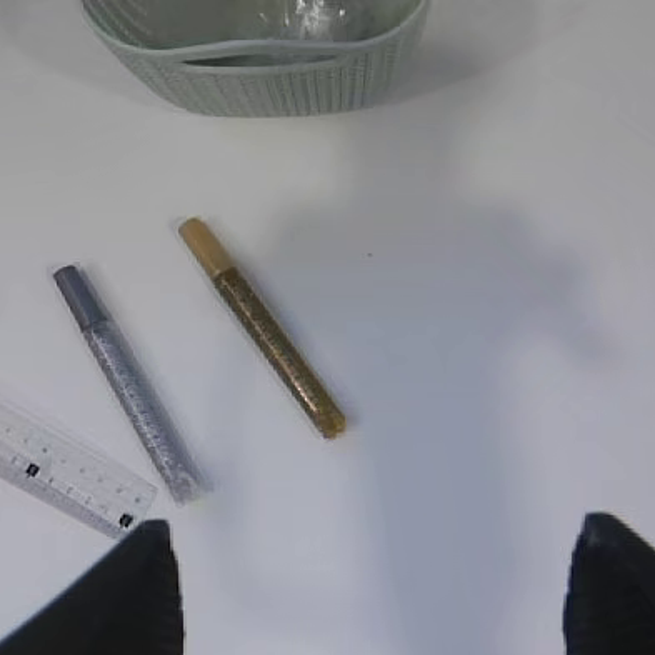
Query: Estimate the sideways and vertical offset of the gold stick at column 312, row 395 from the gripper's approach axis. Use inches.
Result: Go 0.9in to the left and 4.0in down.
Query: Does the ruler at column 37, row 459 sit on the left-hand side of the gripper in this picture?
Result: yes
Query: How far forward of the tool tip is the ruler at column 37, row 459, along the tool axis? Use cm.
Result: 24.7cm or so.
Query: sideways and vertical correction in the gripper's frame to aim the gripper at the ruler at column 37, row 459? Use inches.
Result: The gripper should go 6.1in to the left and 5.1in down.
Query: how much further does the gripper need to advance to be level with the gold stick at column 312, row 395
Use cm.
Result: 25.3cm.
